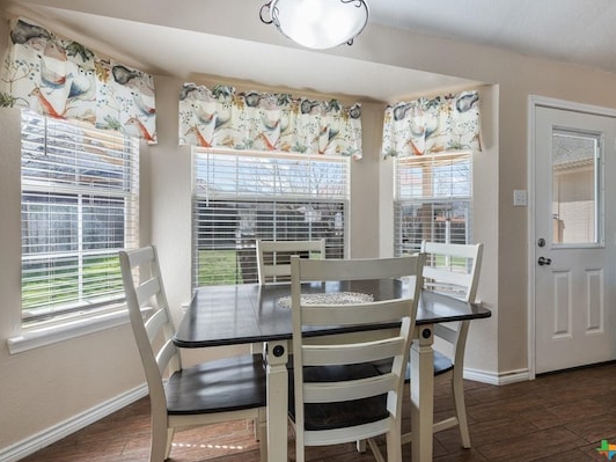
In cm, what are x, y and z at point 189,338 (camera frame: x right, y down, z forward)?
(-38, 35, 114)

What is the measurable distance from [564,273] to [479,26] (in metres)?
1.89

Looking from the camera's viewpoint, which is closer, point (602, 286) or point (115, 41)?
point (115, 41)

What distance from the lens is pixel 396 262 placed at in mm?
1128

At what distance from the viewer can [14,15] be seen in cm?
175

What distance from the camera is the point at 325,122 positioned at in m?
2.61

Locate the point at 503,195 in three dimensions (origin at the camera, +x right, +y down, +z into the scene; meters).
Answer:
(1.38, -0.25, 2.36)

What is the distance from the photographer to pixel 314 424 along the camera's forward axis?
1206 millimetres

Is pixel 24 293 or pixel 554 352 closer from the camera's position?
pixel 24 293

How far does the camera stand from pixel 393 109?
2.69 m

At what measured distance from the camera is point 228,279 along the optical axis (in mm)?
2590

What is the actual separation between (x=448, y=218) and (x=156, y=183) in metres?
2.15

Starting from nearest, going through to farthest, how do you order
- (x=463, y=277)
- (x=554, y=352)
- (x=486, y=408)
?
(x=463, y=277) → (x=486, y=408) → (x=554, y=352)

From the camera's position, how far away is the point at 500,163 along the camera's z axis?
7.73 ft

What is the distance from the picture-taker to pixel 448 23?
2.13 meters

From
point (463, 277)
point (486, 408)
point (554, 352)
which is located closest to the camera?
point (463, 277)

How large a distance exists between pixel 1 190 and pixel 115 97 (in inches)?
30.7

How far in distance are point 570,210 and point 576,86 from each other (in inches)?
37.2

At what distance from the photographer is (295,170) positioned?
2.69 metres

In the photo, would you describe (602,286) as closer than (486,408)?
No

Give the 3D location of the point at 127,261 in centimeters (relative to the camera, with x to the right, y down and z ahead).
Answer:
(-66, 11, 130)

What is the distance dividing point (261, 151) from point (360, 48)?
0.97m

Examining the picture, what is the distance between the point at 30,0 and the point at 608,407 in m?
3.82
